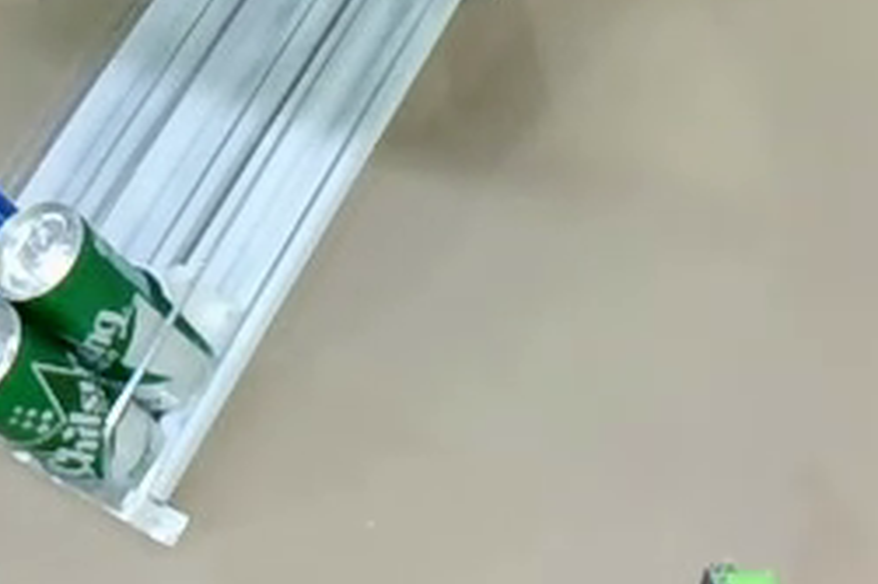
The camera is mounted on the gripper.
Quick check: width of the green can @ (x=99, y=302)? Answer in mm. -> Best guess: 46 millimetres.
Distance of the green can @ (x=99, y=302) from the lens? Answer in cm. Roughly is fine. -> Depth: 57 centimetres.
